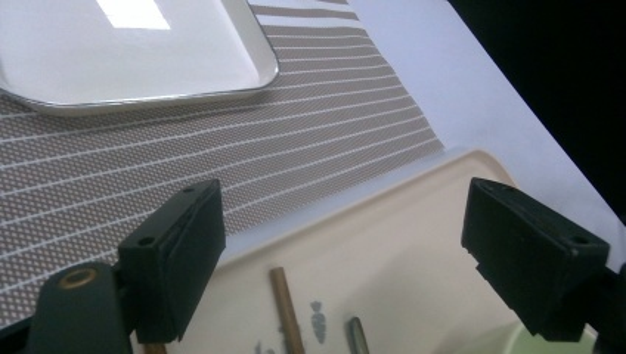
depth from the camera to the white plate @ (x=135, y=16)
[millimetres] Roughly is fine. About 201 mm.
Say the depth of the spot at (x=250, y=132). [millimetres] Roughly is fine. About 204 mm.
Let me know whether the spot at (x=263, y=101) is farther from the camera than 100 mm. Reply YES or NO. YES.
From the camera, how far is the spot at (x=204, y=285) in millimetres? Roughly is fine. About 83 mm.
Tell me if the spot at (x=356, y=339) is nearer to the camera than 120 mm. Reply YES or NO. NO.
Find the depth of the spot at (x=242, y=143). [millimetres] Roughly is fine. About 197 mm.
